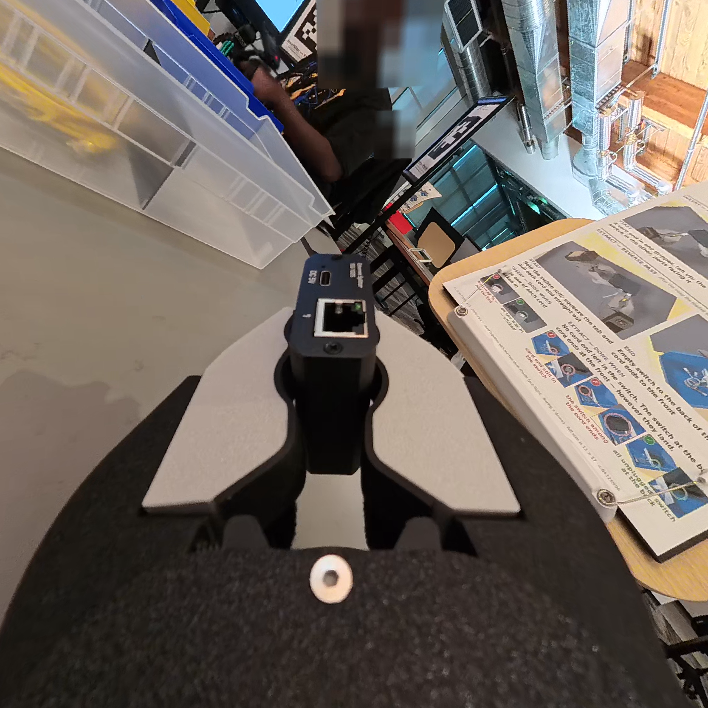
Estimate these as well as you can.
The point at 262,175 or the point at 160,1: which one is farther away from the camera? Tell me briefly.
Answer: Farther: the point at 160,1
Camera-to-point at 3,497 range? Tell me briefly.
Answer: 11.0 centimetres from the camera.
distance from camera to the point at 427,380? Tell me briefly.
Answer: Its depth is about 9.4 centimetres.
